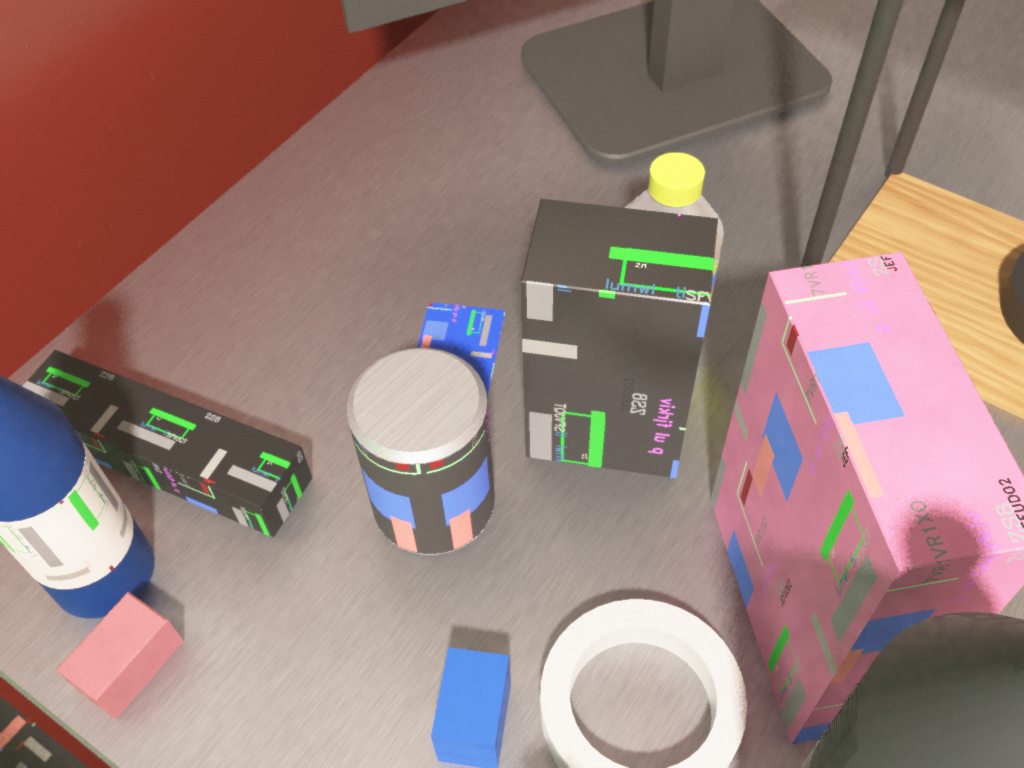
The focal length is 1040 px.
* **the box near (177,443) span:** 7in.
* **the box near (177,443) width across:** 2in.
* **depth of the roll of tape near (654,631):** 22in.
